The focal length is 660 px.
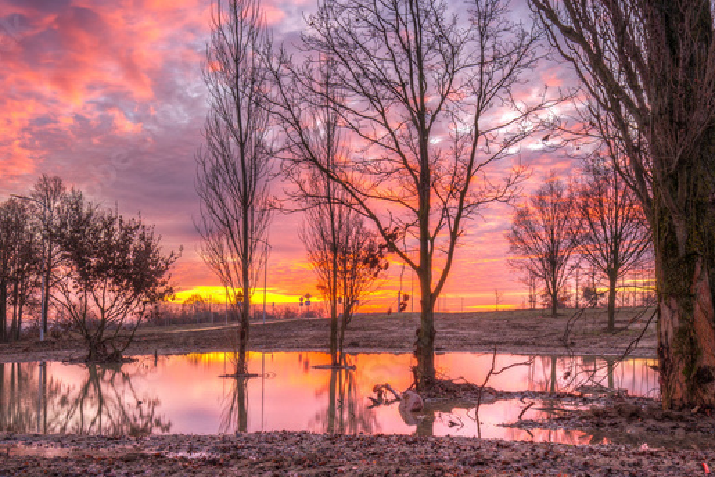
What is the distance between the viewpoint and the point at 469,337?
30.4m

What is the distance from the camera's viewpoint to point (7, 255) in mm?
34573

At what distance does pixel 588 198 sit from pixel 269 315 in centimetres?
3144

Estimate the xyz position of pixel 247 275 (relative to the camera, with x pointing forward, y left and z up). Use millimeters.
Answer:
(19571, 3382, -1054)

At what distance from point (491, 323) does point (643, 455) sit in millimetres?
29026

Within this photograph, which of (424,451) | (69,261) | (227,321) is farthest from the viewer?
(227,321)

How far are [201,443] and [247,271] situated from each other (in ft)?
37.0

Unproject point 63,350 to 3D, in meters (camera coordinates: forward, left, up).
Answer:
(30.01, 13.93, -5.25)

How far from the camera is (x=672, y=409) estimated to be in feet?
33.0

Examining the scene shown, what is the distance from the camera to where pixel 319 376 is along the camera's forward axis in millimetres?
18138

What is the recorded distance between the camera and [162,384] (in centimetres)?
1685

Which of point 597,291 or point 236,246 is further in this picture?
point 597,291

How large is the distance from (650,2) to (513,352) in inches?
676

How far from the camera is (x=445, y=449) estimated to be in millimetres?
7837

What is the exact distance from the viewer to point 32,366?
75.8 feet

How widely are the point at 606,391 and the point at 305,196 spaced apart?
6.90 metres

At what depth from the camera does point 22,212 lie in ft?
115

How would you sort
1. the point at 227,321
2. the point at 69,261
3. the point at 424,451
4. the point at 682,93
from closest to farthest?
the point at 424,451, the point at 682,93, the point at 69,261, the point at 227,321

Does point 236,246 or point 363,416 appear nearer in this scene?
point 363,416

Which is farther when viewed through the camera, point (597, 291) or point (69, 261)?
point (597, 291)

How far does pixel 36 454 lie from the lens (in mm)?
7937

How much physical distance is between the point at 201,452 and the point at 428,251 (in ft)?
24.0

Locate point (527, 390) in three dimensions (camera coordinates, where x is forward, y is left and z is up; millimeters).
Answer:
(15090, -3385, -3075)
